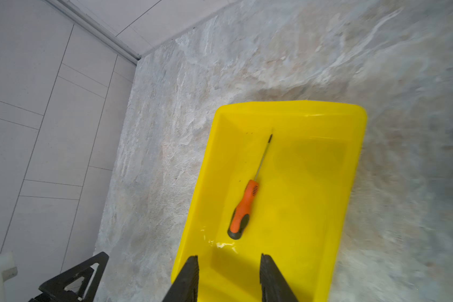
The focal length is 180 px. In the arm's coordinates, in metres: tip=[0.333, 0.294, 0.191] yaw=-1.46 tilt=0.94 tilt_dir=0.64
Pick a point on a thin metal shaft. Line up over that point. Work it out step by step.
Thin metal shaft: pixel (271, 134)
Going straight down, the gripper lands at: (306, 237)
Error right in the picture ≈ -0.032 m
Error up in the picture ≈ 0.140 m
Picture right, in the arm's axes = (cos(yaw), sin(yaw)) = (cos(-1.46), sin(-1.46)) = (0.111, -0.994)
Picture up, in the arm's axes = (-sin(yaw), cos(yaw)) = (0.994, 0.111)
Move = error right × picture right + error up × picture up = -0.032 × (0.111, -0.994) + 0.140 × (0.994, 0.111) = (0.136, 0.047) m
New position = tip + move = (0.333, 0.294) + (0.136, 0.047) = (0.469, 0.341) m
Distance to move = √(0.136² + 0.047²) = 0.144 m
Already lined up (within 0.02 m)? 0.144 ≥ 0.02, so no
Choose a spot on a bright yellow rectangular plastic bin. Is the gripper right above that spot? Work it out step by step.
Bright yellow rectangular plastic bin: pixel (293, 230)
Going straight down, the gripper lands at: (306, 237)
Error right in the picture ≈ -0.015 m
Error up in the picture ≈ 0.008 m
Picture right, in the arm's axes = (cos(yaw), sin(yaw)) = (cos(-1.46), sin(-1.46)) = (0.111, -0.994)
Picture up, in the arm's axes = (-sin(yaw), cos(yaw)) = (0.994, 0.111)
Move = error right × picture right + error up × picture up = -0.015 × (0.111, -0.994) + 0.008 × (0.994, 0.111) = (0.006, 0.016) m
New position = tip + move = (0.333, 0.294) + (0.006, 0.016) = (0.339, 0.310) m
Distance to move = √(0.006² + 0.016²) = 0.017 m
Lined up (within 0.02 m)? 0.017 < 0.02, so yes
